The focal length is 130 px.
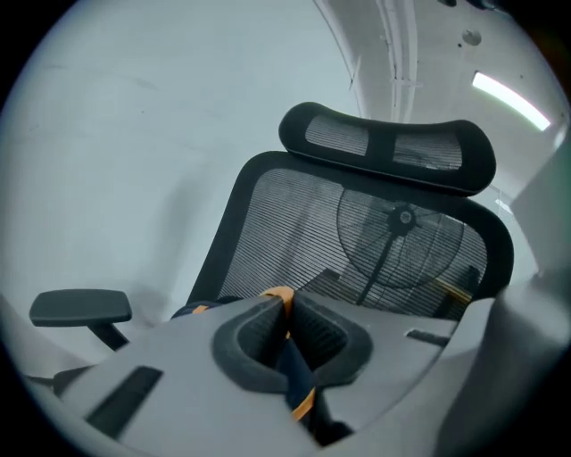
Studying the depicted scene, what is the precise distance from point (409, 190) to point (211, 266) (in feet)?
1.235

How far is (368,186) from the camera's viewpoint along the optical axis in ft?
0.617

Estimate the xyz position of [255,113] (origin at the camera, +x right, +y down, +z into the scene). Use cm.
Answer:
(-10.5, -39.2, 36.5)

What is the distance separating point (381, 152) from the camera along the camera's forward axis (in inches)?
7.16

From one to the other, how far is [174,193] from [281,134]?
0.299m

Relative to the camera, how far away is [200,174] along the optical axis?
1.051ft

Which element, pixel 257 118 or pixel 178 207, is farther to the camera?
pixel 257 118

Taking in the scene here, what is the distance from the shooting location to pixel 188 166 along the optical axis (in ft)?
0.942

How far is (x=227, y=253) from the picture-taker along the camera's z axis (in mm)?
245

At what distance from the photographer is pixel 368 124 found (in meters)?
0.202

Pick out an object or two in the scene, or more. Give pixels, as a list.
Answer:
- dark blue strap (294, 367)

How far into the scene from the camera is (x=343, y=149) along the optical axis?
0.211 meters

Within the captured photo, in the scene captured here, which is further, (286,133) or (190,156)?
(190,156)

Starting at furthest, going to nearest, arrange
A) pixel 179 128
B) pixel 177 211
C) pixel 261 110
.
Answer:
pixel 261 110 > pixel 177 211 > pixel 179 128

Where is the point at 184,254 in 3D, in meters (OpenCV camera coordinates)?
(-0.310, 0.076, 0.347)

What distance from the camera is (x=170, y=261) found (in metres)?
0.319

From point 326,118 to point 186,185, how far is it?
0.371m

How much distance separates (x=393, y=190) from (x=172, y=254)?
21.06 inches
